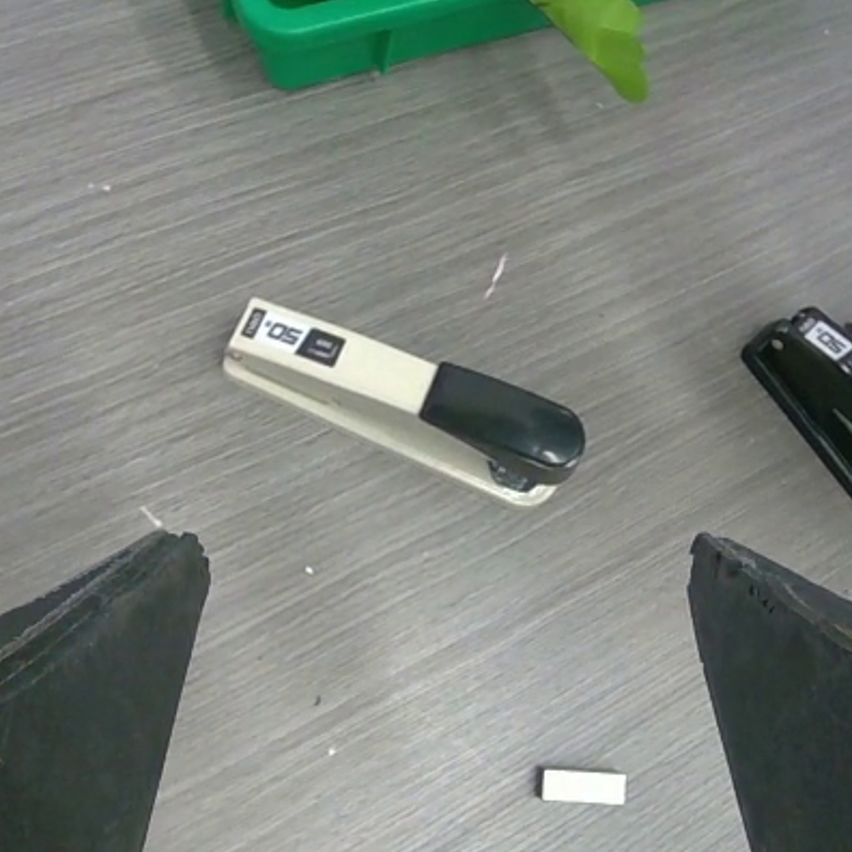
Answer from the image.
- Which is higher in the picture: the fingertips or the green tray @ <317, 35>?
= the green tray @ <317, 35>
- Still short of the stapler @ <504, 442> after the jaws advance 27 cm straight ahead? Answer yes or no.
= no
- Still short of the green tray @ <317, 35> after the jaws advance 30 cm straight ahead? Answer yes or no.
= no
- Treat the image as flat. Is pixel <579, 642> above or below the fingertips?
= below
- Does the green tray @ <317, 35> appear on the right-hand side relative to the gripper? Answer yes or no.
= no
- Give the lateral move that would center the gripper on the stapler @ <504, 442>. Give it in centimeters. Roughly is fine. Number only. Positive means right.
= 2
